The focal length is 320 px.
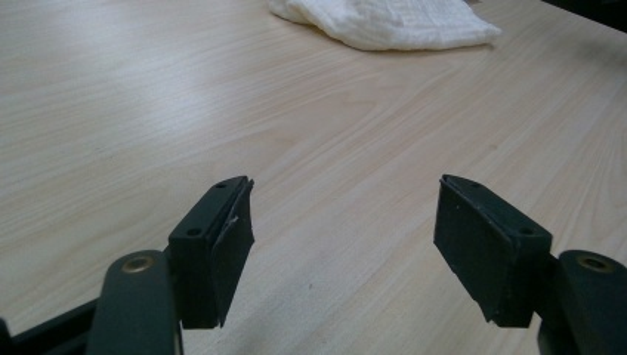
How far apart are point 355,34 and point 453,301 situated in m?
0.244

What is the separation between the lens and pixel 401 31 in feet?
0.978

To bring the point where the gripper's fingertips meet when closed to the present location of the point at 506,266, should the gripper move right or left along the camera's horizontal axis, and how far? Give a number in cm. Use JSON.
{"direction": "right", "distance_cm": 3.2}

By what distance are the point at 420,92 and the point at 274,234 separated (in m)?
0.183

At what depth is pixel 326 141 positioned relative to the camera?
21.7 cm

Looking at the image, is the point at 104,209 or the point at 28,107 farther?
the point at 28,107

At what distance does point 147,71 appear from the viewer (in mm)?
242

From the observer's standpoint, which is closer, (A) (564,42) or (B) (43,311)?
(B) (43,311)

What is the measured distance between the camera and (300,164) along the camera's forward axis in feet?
0.657

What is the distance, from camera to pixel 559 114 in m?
0.277

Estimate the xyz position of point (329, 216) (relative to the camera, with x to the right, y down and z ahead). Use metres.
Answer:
(0.008, 0.022, 0.178)

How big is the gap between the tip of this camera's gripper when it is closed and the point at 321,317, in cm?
6.3

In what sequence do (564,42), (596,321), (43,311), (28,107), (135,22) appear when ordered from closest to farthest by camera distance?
1. (596,321)
2. (43,311)
3. (28,107)
4. (135,22)
5. (564,42)

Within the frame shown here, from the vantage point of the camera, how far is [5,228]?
0.494 feet

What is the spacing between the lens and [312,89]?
0.255 metres

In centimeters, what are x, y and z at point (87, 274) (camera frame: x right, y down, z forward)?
(-10.1, 4.3, 14.2)

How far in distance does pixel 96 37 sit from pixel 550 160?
0.369m

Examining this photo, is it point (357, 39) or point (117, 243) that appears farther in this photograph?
point (357, 39)

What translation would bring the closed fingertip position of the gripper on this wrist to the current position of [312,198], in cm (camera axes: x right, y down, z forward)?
(-1.0, 0.5, 7.1)

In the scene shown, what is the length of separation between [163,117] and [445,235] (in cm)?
19.1

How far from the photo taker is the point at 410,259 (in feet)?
0.549

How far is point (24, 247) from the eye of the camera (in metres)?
0.146

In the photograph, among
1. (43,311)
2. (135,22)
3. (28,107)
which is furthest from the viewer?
(135,22)

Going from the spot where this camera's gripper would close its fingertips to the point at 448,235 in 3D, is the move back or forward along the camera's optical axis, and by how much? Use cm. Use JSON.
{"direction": "back", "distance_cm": 2.0}

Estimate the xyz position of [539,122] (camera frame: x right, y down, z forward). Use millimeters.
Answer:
(188, -47, 265)

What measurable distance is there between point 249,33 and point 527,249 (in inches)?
11.71

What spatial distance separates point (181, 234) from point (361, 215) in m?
0.125
